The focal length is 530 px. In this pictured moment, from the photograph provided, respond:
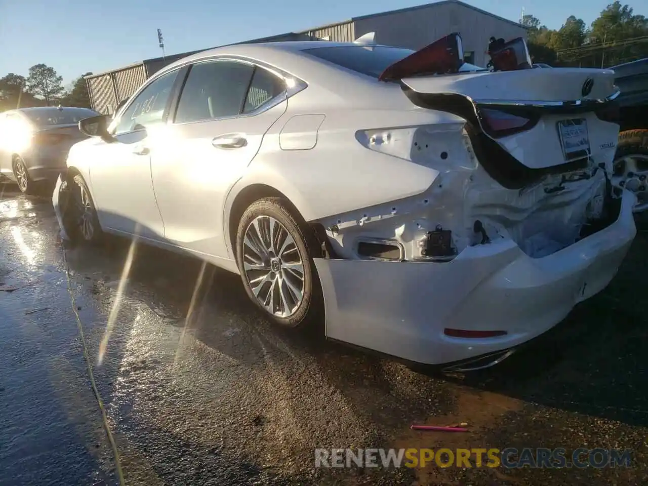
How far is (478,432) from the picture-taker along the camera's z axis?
222cm

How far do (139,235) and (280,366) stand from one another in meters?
2.14

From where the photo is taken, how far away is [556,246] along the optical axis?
2.59 meters

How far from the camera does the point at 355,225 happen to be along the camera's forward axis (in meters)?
2.45

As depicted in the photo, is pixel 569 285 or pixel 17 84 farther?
pixel 17 84

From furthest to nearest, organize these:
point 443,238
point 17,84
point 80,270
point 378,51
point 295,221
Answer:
1. point 17,84
2. point 80,270
3. point 378,51
4. point 295,221
5. point 443,238

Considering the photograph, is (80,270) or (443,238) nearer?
(443,238)

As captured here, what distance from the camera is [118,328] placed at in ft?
11.5

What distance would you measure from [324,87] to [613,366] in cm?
200

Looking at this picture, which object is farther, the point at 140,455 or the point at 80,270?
the point at 80,270

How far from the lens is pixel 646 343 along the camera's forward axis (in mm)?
2797

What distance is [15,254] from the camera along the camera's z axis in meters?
5.64

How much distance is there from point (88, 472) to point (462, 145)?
2019 mm

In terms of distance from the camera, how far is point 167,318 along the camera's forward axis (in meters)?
3.62

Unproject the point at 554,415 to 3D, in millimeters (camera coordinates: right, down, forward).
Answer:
(989, 741, 2283)

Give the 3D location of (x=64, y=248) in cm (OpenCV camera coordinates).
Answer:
(-278, 6, 570)

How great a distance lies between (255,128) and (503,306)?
5.41ft

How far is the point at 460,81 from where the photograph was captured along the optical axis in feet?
7.34

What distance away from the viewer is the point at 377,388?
2.57 metres

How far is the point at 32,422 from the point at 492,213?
91.8 inches

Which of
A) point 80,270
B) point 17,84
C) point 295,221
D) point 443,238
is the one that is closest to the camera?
point 443,238

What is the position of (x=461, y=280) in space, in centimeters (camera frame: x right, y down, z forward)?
(55, 15, 213)

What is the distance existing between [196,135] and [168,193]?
526mm
